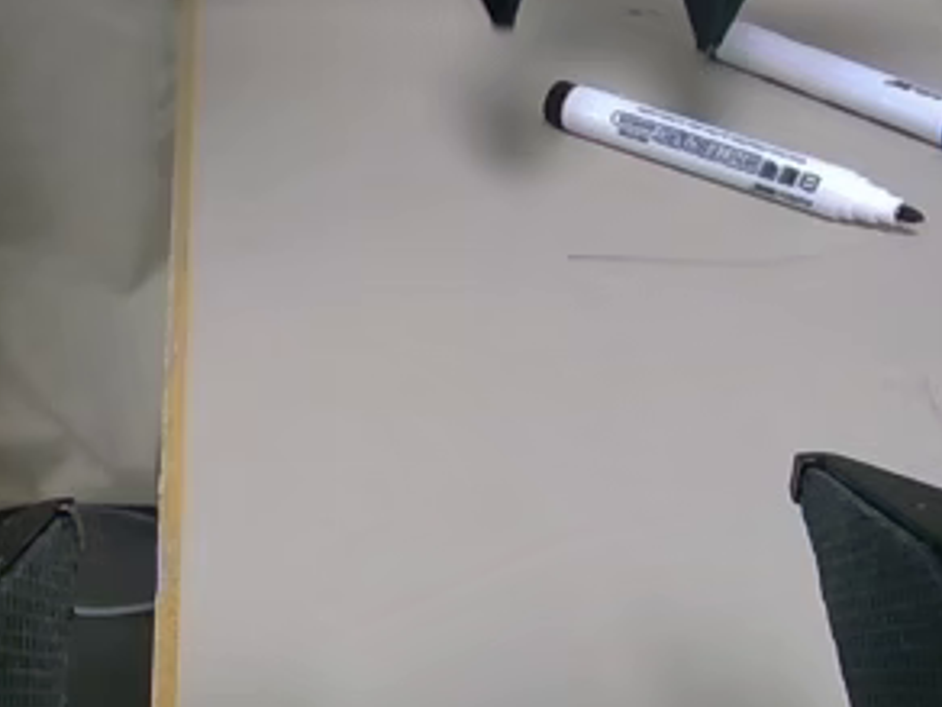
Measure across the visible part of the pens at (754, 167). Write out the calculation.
True size ~ 11.7 cm
Endpoints: (545, 100), (920, 221)
Size in the image = sqrt((920 - 545)**2 + (221 - 100)**2) = 394 px
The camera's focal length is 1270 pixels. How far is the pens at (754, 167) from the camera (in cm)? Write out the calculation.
Depth = focal length * true size / size in the image = 1270 * 11.7 / 394 = 37.7 cm
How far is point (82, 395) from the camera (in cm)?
141.3
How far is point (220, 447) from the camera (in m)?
0.27
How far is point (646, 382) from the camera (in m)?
0.29
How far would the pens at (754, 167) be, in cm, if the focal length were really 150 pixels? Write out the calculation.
Depth = focal length * true size / size in the image = 150 * 11.7 / 394 = 4.5 cm
